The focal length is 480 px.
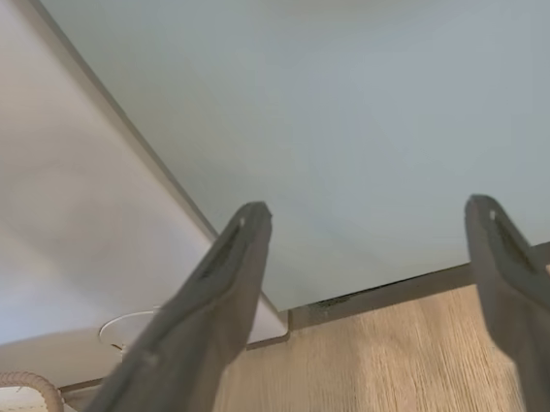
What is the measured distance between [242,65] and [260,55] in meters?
0.012

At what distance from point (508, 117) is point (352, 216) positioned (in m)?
0.139

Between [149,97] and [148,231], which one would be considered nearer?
[149,97]

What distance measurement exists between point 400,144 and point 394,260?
14.3 centimetres

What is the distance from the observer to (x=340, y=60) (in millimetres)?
259

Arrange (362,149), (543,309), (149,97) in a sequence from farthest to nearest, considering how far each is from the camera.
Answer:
(362,149)
(149,97)
(543,309)

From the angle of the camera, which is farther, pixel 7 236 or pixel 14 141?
pixel 7 236

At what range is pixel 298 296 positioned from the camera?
456 mm

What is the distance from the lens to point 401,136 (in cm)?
30.4

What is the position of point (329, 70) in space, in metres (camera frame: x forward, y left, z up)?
(0.263, -0.030, 0.077)

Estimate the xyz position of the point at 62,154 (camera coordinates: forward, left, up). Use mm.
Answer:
(311, 127, 32)

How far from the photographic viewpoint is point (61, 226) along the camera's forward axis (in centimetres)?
36.3

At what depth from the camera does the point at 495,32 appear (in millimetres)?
244

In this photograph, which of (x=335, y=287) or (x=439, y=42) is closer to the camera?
(x=439, y=42)

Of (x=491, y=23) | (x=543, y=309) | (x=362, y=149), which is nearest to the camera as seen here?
(x=543, y=309)

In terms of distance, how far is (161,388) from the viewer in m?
0.070

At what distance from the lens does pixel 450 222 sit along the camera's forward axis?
1.248 feet

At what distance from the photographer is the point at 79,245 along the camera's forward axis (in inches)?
15.03

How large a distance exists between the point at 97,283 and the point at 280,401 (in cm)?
22.0

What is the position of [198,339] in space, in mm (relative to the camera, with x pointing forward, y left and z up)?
(78, 11, -20)

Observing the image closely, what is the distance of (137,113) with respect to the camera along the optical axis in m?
0.287

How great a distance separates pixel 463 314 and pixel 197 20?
400 mm

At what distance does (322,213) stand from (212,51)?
156 millimetres
